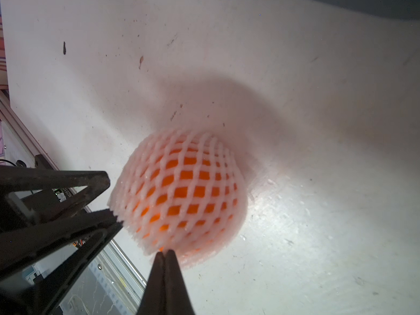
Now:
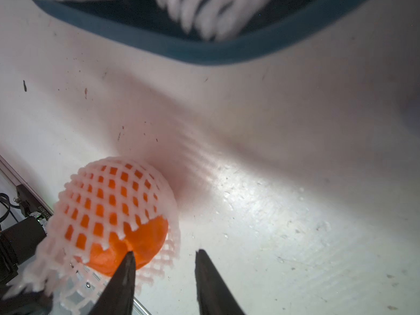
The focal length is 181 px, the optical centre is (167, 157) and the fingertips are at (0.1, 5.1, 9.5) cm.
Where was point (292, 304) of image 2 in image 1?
out of view
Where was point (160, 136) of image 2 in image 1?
[228, 121]
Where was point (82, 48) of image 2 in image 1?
[148, 8]
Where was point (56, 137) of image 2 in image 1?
[91, 109]
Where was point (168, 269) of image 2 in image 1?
[200, 267]
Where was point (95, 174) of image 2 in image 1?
[167, 146]
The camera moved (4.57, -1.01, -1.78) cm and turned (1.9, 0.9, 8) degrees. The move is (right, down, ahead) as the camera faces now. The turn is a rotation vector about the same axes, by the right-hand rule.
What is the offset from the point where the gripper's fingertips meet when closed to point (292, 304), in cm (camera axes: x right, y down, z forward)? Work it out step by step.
In image 1: out of view, so can't triangulate
Estimated depth ≈ 13.6 cm
Right of the camera ≈ 9.4 cm
Down from the camera ≈ 10.3 cm
From the fingertips = (right, down, depth) − fingertips = (9.4, 10.3, 13.6) − (0.1, 5.1, 9.5) = (9.3, 5.2, 4.1) cm
Would the fingertips close on that exact spot? no
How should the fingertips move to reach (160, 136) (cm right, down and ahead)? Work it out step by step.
In image 1: (228, 121)
Lens distortion: small
Corrected for the turn = (228, 121) rotated by (-1.9, -0.9, -8) degrees = (219, 120)
Disparity in x = 219 − 160 = 59 px
Pixels from centre = 219 − 167 = 52 px
Depth = (focal length × move right − pixels from centre × move ahead) / disparity = (181 × 4.57 − 52 × (-1.78)) / 59 = (827.17 − (-92.56)) / 59 = 919.73 / 59 = 15.6 cm
Right of the camera = (x − centre x) × depth / focal length = (160 − 167) × 15.6 / 181 = -0.6 cm
Down from the camera = (y − centre y) × depth / focal length = (136 − 157) × 15.6 / 181 = -1.8 cm
From the fingertips = (right, down, depth) − fingertips = (-0.6, -1.8, 15.6) − (0.1, 5.1, 9.5) = (-0.7, -6.9, 6.1) cm
Would the fingertips close on that exact spot? no
